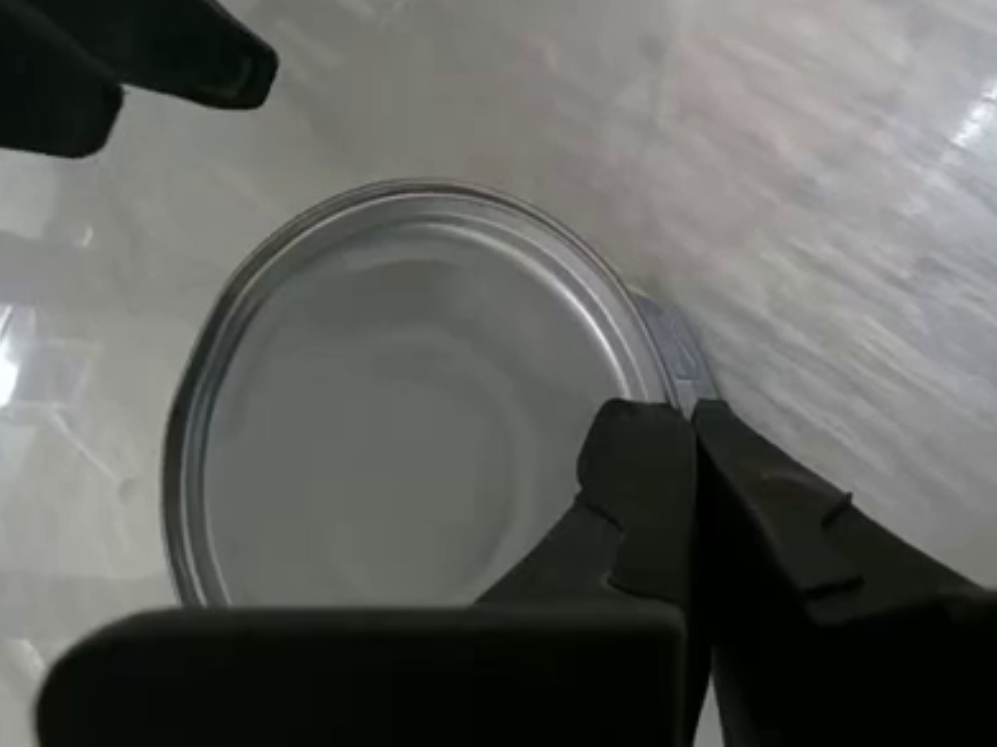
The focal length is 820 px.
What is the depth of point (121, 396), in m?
0.194
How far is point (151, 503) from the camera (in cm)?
18.6
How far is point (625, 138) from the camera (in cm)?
14.1
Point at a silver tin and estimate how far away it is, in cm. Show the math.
Pixel: (424, 337)
Opposite edges: (176, 587), (577, 240)
Span in the image = √((577 − 176)² + (587 − 240)²) = 530 px
Physical span ≈ 8.6 cm
Distance from the camera = focal length × physical span ÷ span in the image = 820 × 8.6 ÷ 530 = 13.3 cm
